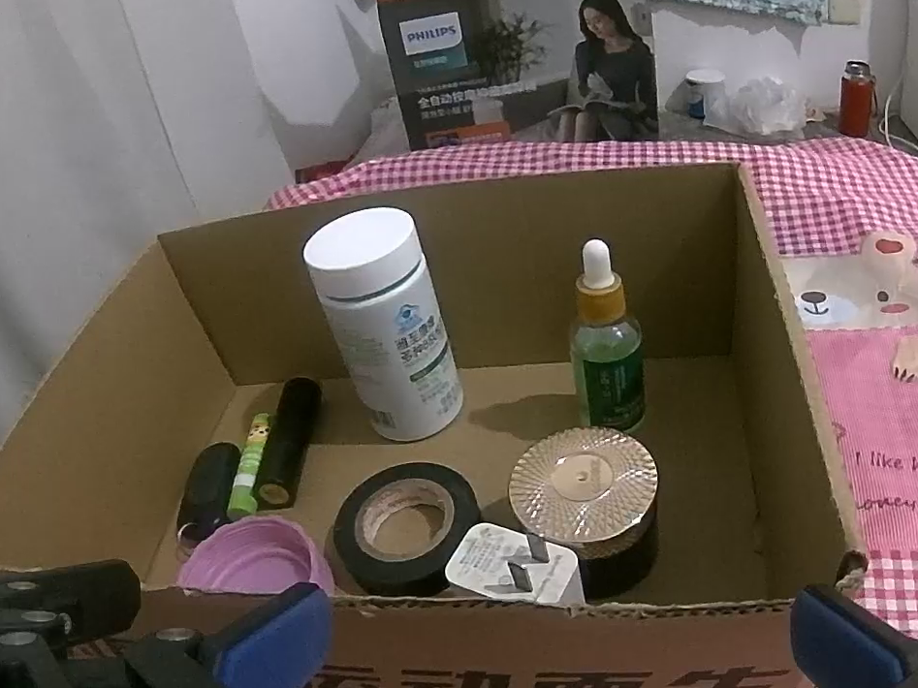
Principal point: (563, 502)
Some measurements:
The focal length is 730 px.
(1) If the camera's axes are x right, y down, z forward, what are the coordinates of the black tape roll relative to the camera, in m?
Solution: (-0.068, 0.038, 0.319)
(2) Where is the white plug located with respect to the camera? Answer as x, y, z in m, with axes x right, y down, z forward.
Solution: (-0.017, 0.048, 0.269)
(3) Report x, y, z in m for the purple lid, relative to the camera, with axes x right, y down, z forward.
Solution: (-0.140, 0.053, 0.313)
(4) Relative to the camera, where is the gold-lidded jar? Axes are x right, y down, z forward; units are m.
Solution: (0.009, 0.019, 0.290)
